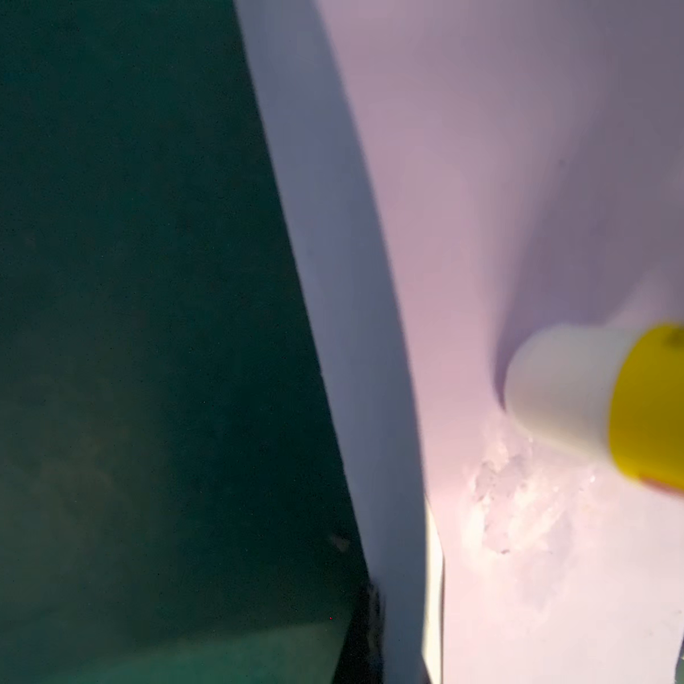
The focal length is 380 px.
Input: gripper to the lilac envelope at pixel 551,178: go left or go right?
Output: right
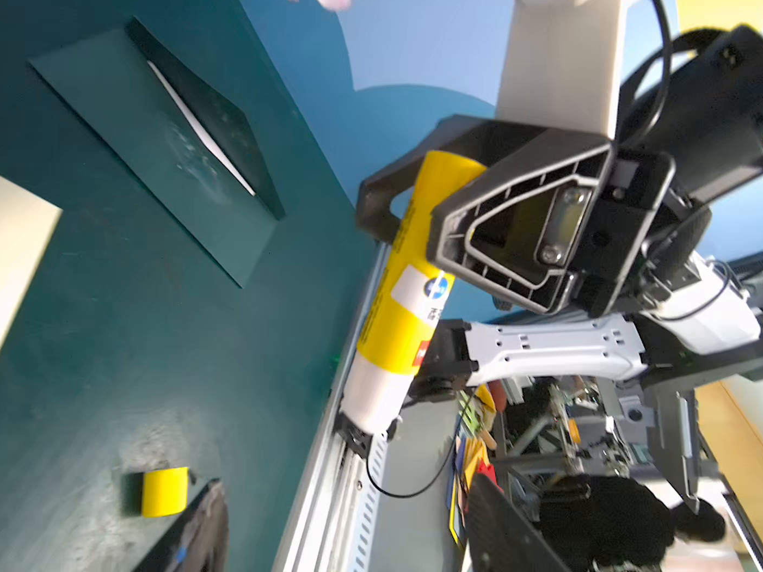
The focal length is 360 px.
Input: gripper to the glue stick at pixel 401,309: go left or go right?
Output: right
